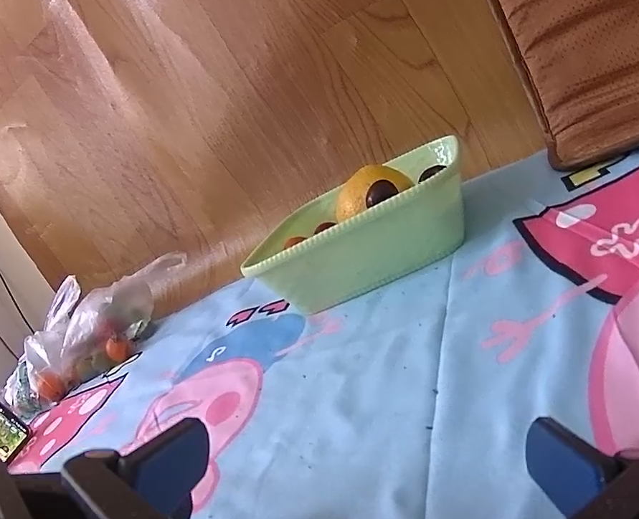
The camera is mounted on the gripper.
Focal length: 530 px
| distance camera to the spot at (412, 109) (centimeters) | 52.1 |
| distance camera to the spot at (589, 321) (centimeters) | 19.2 |
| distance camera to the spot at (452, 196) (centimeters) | 32.2 |
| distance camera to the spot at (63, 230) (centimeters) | 72.3 |
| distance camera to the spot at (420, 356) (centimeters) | 24.5 |
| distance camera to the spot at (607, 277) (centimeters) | 21.1 |
